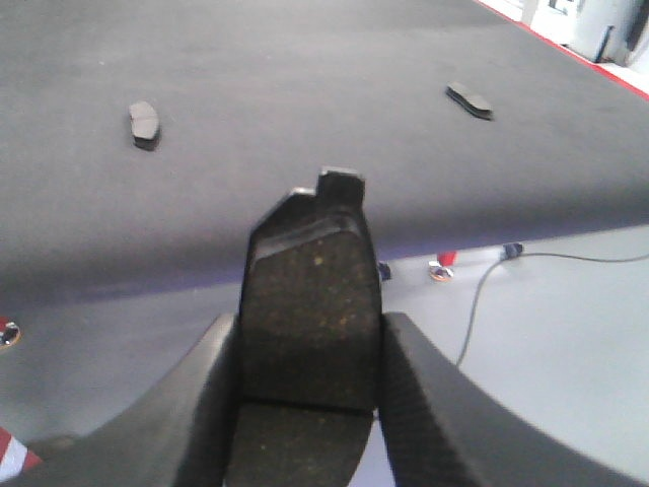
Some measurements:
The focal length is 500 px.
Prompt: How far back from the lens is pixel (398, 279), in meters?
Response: 1.770m

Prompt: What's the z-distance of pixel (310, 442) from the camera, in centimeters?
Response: 11.3cm

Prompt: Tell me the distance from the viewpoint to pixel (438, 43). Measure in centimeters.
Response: 101.3cm

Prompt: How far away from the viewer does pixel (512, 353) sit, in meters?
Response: 1.560m

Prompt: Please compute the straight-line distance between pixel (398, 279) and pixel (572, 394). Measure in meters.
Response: 0.622m

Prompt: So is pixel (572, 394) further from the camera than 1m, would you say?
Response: Yes

